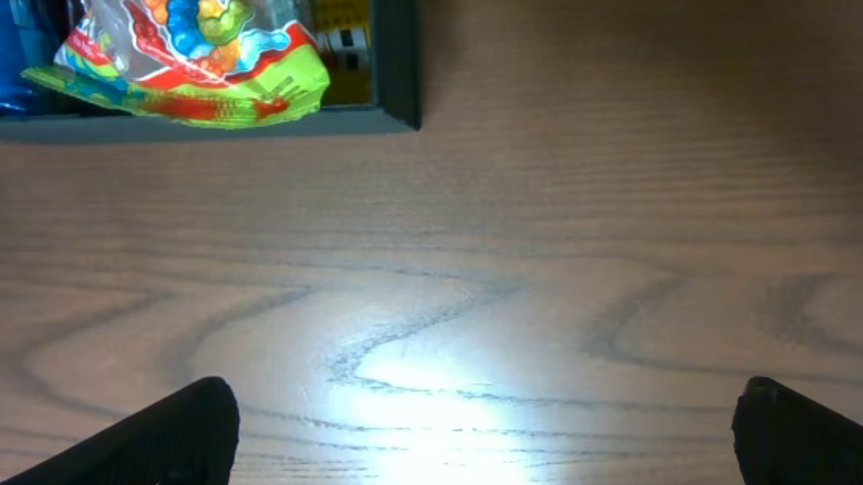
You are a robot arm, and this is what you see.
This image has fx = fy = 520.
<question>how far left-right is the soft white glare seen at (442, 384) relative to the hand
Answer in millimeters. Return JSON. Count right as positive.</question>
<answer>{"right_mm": -23}</answer>
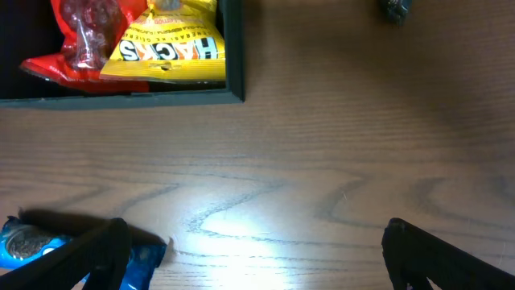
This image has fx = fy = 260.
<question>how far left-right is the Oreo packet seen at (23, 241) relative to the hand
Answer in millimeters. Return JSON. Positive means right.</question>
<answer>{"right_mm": -233}</answer>
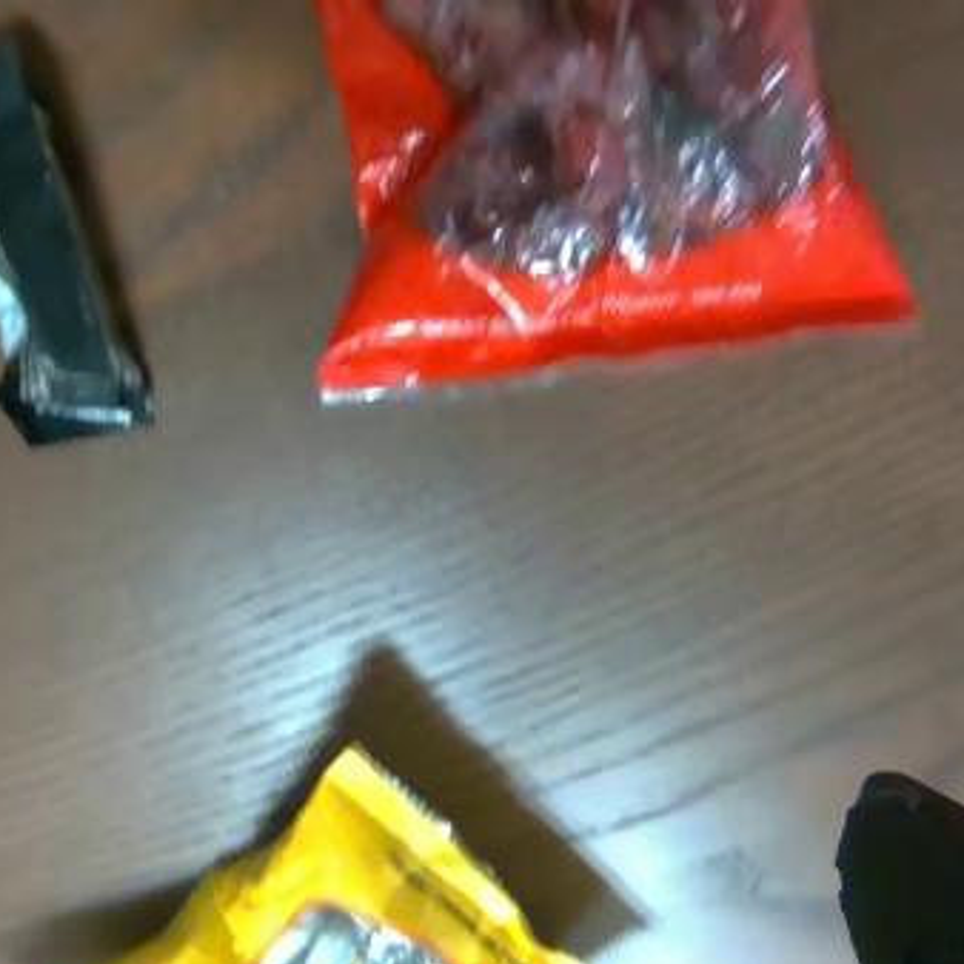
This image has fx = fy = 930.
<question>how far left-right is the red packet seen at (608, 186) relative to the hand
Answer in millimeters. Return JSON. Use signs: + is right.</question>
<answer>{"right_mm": 38}</answer>
